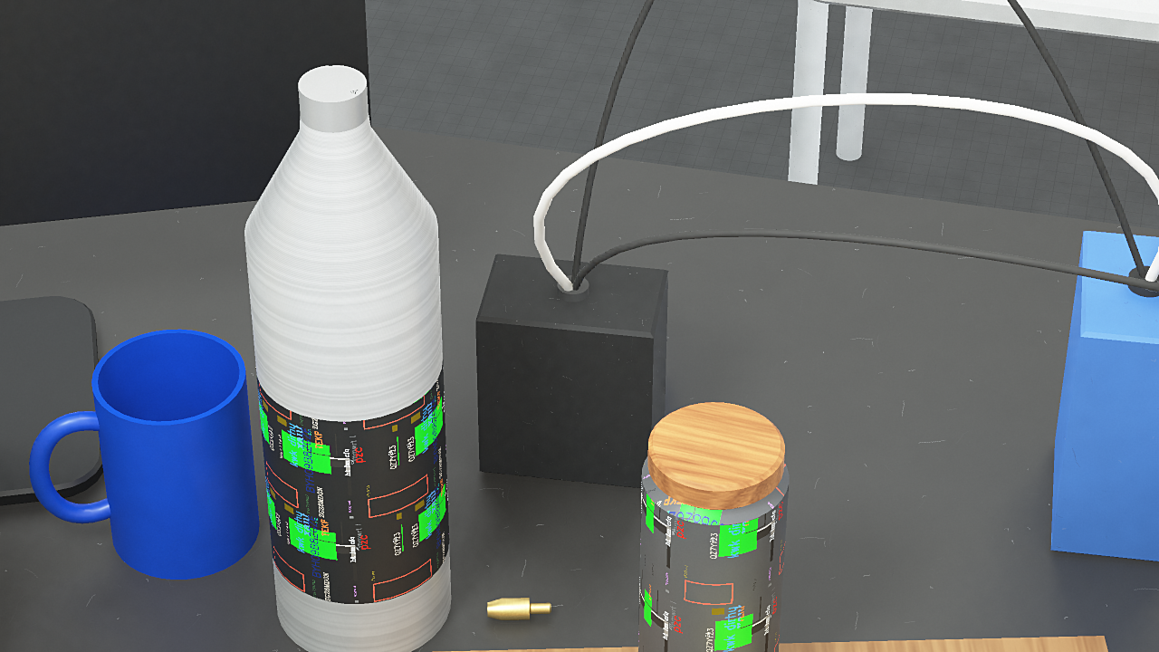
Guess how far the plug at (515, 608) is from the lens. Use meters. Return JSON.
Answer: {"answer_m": 1.42}
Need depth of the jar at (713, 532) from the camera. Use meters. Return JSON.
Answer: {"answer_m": 1.30}
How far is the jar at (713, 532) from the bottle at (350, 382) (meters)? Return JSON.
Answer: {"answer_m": 0.18}
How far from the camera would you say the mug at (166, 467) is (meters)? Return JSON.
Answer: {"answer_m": 1.41}
